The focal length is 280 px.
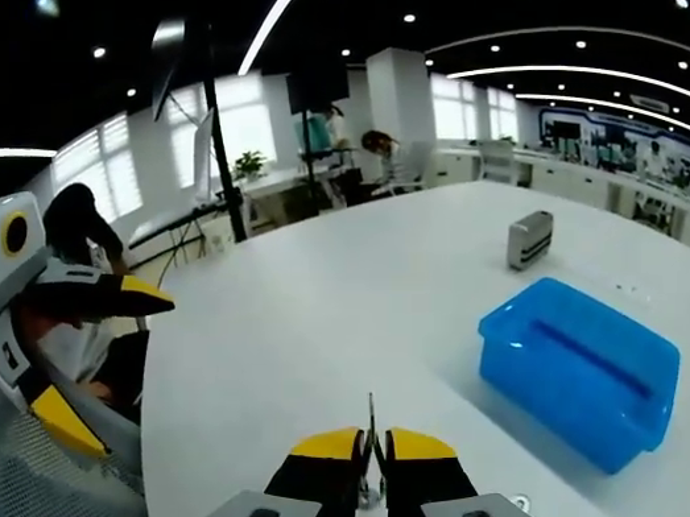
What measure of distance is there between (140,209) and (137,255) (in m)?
0.70

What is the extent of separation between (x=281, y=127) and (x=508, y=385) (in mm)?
4782

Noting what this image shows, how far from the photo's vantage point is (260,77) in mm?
3728

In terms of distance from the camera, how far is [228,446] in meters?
0.17

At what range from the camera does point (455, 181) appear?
3.15 meters

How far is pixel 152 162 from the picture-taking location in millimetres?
3254

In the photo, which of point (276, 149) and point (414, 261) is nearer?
point (414, 261)

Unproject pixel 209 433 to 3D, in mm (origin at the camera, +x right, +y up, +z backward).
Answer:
(-120, -141, -181)

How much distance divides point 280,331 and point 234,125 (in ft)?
14.75

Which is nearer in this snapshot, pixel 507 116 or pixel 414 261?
pixel 414 261

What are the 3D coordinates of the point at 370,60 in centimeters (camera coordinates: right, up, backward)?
(30.3, 322.5, -364.4)

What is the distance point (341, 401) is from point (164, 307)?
0.16m

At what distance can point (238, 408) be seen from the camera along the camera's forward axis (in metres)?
0.20

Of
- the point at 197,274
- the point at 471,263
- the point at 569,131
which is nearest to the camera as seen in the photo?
the point at 471,263

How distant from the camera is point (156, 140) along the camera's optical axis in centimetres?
318.4

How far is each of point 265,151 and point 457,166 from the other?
9.613 ft

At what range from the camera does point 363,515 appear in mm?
112

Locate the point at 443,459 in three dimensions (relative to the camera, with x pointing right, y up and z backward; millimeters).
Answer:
(29, -60, -64)

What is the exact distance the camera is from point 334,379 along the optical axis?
0.23m

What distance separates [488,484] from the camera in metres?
0.11

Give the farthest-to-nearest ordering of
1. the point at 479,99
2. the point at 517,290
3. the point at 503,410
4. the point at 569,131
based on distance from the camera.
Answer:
the point at 479,99, the point at 569,131, the point at 517,290, the point at 503,410

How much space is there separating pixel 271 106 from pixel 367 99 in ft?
5.58

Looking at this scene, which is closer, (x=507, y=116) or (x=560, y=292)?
(x=560, y=292)
